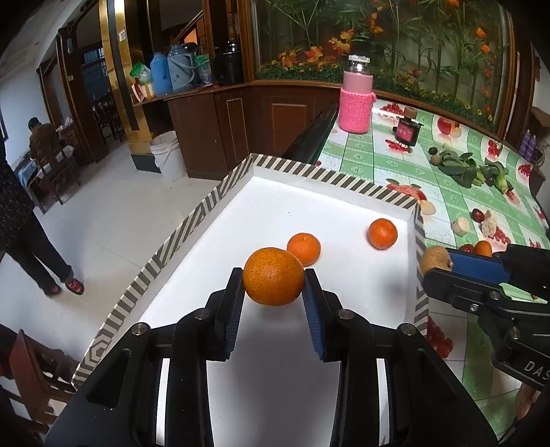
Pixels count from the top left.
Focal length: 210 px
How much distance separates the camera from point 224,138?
around 1.355 m
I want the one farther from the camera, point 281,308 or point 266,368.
point 281,308
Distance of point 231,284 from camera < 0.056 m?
no
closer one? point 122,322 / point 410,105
point 122,322
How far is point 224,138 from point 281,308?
around 1.402 m
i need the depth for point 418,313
around 0.130 m
